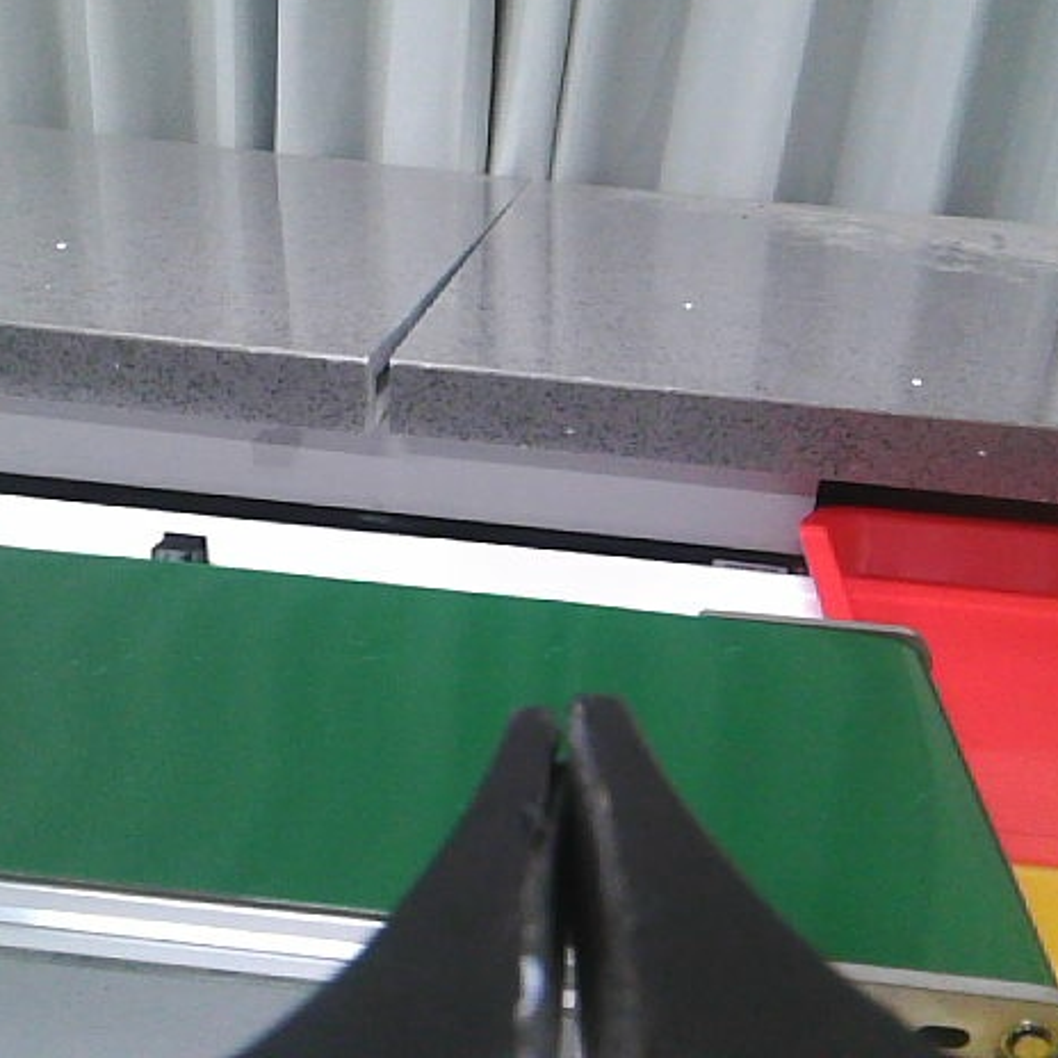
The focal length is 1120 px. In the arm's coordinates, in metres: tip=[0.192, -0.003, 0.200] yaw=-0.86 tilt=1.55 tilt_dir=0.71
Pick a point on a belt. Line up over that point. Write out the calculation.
Belt: pixel (290, 694)
Going straight down, the gripper lands: below the image
Offset right in the image ≈ -0.077 m
Offset up in the image ≈ 0.188 m
Image right, in the arm's axes = (cos(yaw), sin(yaw)) = (cos(-0.86), sin(-0.86)) = (0.652, -0.758)
Image up, in the arm's axes = (-sin(yaw), cos(yaw)) = (0.758, 0.652)
Move = offset right × image right + offset up × image up = -0.077 × (0.652, -0.758) + 0.188 × (0.758, 0.652) = (0.092, 0.181) m
Target = tip + move = (0.192, -0.003) + (0.092, 0.181) = (0.284, 0.178) m
Length of the move = √(0.092² + 0.181²) = 0.203 m
Lined up already (within 0.02 m)? 0.203 ≥ 0.02, so no
